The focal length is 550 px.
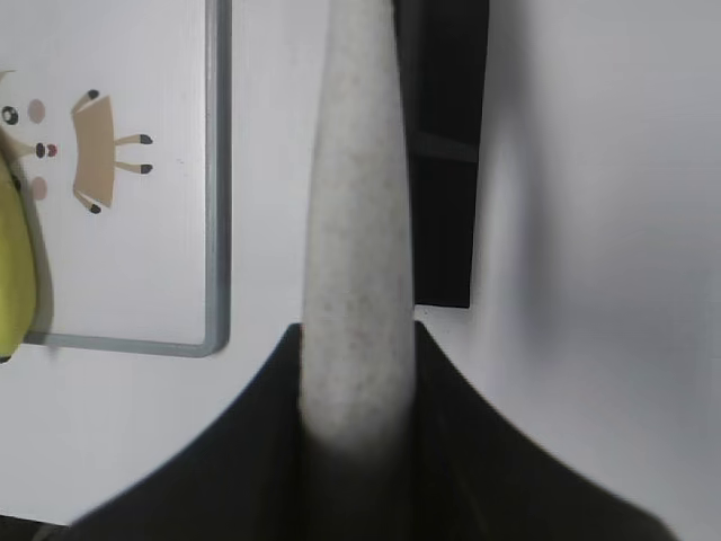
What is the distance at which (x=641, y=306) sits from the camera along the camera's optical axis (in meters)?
0.279

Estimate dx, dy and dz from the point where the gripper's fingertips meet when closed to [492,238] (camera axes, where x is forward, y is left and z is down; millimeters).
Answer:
(166, -69, -31)

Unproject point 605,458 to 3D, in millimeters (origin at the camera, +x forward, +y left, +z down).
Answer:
(293, -127, 109)

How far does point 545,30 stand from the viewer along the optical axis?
0.883 ft

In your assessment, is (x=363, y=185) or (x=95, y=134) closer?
(x=363, y=185)

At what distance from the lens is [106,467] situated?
34.7 centimetres

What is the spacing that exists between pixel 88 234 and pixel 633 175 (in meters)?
0.296

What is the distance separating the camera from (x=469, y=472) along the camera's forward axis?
6.7 cm

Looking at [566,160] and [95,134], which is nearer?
[566,160]

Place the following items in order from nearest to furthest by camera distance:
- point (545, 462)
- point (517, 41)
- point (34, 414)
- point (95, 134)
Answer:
point (545, 462) → point (517, 41) → point (95, 134) → point (34, 414)

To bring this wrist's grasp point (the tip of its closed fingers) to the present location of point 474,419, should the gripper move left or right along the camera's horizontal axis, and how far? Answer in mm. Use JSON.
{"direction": "right", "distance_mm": 17}

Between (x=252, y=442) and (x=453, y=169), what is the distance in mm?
224

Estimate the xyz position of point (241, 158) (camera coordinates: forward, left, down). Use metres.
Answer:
(0.306, 0.067, -0.051)

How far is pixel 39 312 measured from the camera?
0.334 meters

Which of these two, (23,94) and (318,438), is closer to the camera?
(318,438)

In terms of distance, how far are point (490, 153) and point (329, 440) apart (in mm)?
228

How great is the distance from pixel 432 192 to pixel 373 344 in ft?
0.694

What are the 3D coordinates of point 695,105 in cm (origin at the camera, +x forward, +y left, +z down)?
(26.2, -15.7, -6.8)

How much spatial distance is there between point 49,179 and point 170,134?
0.080 meters

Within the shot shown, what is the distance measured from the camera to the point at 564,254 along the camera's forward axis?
0.925 feet

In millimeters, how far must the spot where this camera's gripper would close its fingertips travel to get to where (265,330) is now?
205

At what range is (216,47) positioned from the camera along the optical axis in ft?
0.970

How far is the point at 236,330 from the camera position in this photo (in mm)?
320

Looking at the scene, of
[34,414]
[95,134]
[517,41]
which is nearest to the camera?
[517,41]

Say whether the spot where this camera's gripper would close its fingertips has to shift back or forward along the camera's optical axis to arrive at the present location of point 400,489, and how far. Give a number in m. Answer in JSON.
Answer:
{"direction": "back", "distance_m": 0.039}

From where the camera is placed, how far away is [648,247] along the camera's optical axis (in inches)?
10.82

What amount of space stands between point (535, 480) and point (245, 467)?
35 millimetres
